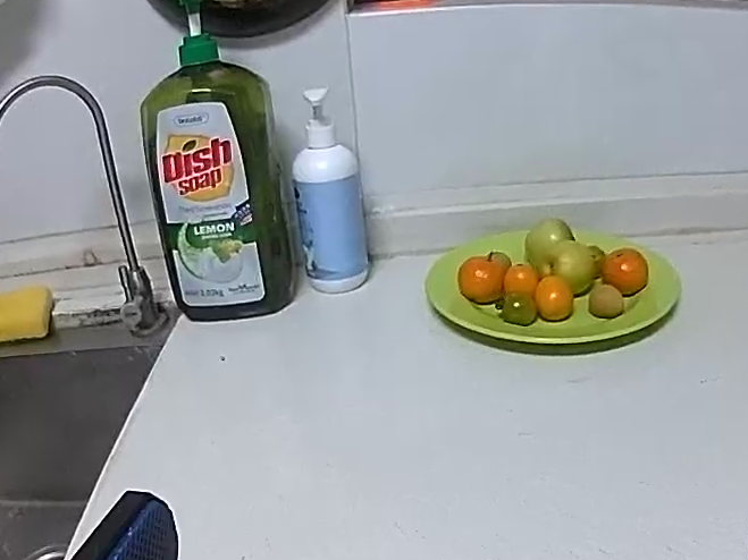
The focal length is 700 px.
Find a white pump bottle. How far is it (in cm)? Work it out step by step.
Pixel: (330, 209)
Edge pixels: (294, 195), (361, 185)
Apparent size = √((361 − 294)² + (195 − 185)²) = 68 px
Actual size ≈ 6.1 cm
Depth = focal length × actual size ÷ apparent size = 700 × 6.1 ÷ 68 = 62.8 cm
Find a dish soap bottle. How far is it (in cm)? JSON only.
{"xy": [220, 187], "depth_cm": 54.8}
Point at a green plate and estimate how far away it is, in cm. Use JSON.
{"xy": [625, 323], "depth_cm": 53.4}
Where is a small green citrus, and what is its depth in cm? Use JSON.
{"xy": [514, 307], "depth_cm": 55.4}
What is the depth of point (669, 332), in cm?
55.1
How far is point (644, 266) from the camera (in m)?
0.590
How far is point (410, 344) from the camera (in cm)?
55.4
